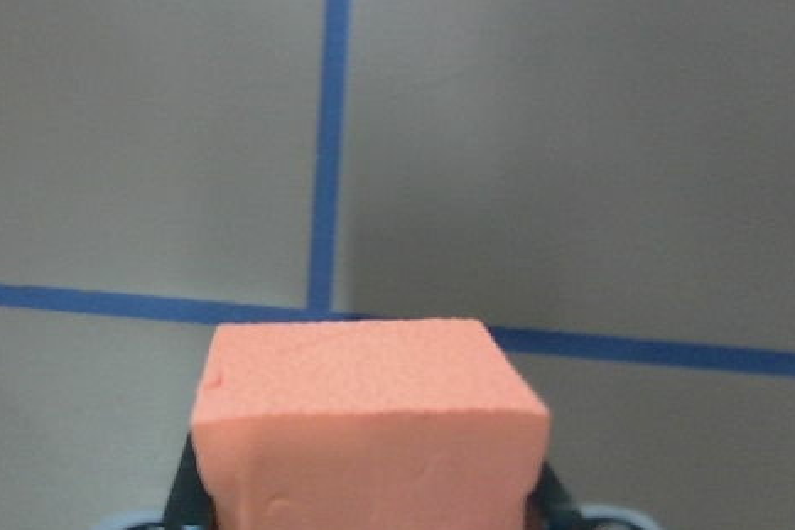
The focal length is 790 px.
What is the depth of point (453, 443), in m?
0.129
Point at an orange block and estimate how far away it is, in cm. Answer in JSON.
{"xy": [368, 451], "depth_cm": 13.0}
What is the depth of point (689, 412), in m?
0.305
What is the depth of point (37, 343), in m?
0.318
